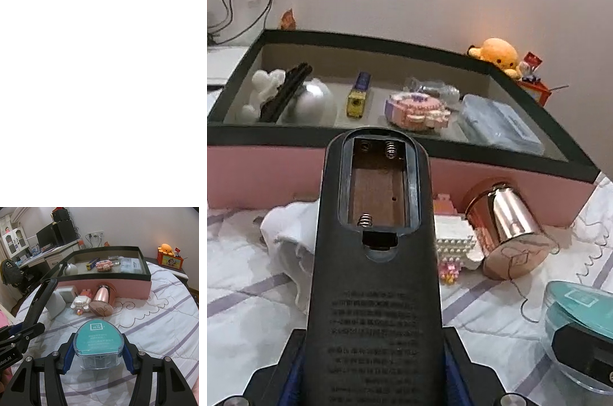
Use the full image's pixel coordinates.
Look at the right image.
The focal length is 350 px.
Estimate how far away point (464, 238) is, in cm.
19.5
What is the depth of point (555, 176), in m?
0.22
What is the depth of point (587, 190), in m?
0.23
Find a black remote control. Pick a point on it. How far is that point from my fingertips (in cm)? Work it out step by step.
Where the fingertips would meet: pixel (369, 339), depth ~ 13.1 cm
Black remote control: pixel (372, 328), depth ~ 10.1 cm
Ahead = object depth - fingertip depth = 10.1 - 13.1 = -3.0 cm
Right of the fingertips ~ 0.1 cm
Down from the fingertips ~ -1.1 cm
Distance = sqrt(ahead**2 + right**2 + down**2) = sqrt((-3.0)**2 + 0.1**2 + (-1.1)**2) = 3.2 cm
